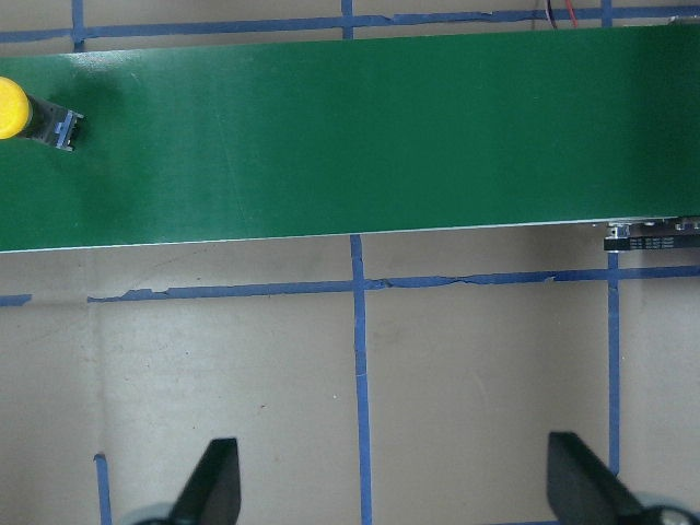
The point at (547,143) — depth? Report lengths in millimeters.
It's 396 mm away.
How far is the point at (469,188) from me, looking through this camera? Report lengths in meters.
It's about 0.396 m away.
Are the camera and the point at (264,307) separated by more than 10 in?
yep
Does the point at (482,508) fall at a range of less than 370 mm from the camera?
nope
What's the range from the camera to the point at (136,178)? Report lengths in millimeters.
Looks like 395 mm.
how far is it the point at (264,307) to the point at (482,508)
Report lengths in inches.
~11.2 in
